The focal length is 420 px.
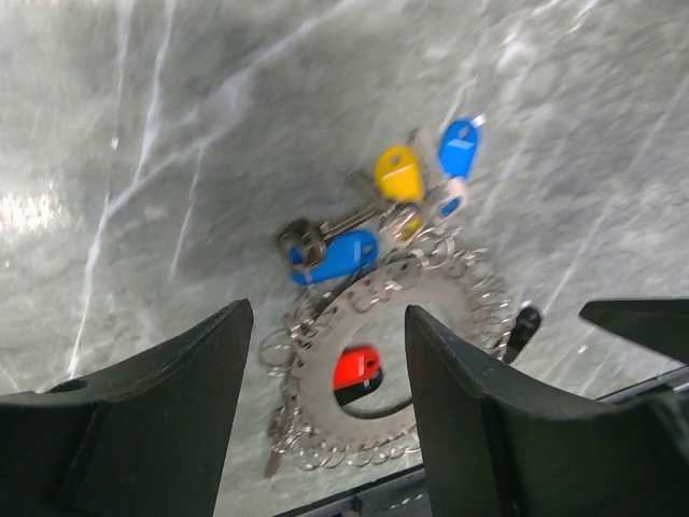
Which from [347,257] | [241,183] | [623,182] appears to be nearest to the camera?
[241,183]

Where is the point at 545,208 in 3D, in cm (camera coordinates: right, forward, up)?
(12.6, 26.0, 3.3)

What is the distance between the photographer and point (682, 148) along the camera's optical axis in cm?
29.4

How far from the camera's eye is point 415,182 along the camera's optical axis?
20.8cm

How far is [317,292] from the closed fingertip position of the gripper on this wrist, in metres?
0.066

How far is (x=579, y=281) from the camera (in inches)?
12.21

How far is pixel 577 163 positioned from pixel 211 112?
0.216 meters

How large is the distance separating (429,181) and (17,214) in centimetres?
17.3

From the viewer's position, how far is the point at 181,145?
16.0cm

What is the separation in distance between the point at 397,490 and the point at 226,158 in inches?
11.52

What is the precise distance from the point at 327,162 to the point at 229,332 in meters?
0.094

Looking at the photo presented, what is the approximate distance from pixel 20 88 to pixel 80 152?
0.079 feet

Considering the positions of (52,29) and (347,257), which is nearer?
(52,29)

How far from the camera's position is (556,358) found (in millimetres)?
343

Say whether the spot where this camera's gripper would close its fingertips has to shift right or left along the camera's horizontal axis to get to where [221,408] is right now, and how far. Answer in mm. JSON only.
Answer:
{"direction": "left", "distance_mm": 28}

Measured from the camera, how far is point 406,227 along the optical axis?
22.0 cm

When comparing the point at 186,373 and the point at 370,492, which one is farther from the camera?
the point at 370,492

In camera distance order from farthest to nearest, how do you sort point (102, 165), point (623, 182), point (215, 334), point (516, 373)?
point (623, 182), point (102, 165), point (215, 334), point (516, 373)

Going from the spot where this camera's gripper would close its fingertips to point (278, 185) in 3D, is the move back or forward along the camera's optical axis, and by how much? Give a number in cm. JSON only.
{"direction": "forward", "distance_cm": 3.3}

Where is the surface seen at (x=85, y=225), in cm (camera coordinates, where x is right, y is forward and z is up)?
(-9.7, 15.8, 1.3)

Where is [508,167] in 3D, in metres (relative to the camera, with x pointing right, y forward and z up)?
(0.092, 0.234, 0.052)

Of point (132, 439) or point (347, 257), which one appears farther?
point (347, 257)

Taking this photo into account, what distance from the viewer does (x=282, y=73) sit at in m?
0.164

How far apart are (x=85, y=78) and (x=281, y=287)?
11.4cm

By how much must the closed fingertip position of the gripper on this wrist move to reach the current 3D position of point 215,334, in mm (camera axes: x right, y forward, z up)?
(-28, -38, -2)

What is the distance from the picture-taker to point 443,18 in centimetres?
18.1

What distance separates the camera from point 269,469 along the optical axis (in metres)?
0.257
